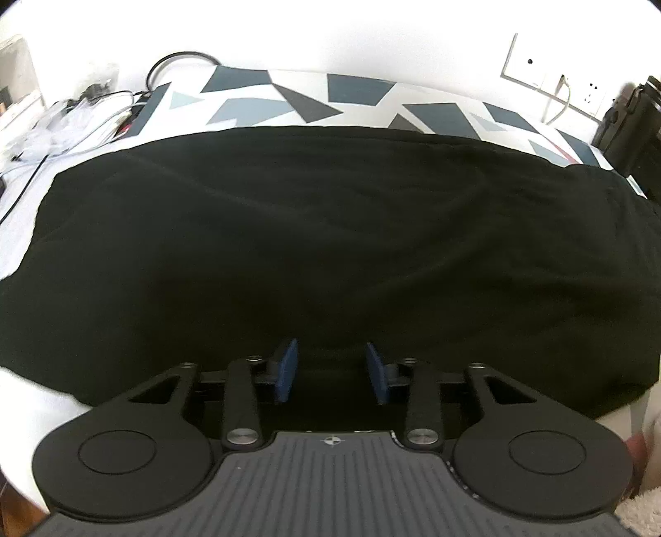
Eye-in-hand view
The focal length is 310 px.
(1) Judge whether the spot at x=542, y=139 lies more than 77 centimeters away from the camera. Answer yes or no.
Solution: No.
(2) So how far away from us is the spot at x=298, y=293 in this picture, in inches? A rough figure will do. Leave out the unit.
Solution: 7
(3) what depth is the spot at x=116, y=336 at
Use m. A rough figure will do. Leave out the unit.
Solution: 0.16
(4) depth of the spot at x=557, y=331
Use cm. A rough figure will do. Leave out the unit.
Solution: 18
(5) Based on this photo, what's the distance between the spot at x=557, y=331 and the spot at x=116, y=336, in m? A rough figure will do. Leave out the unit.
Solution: 0.30
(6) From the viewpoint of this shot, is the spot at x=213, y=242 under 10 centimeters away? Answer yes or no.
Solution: No.
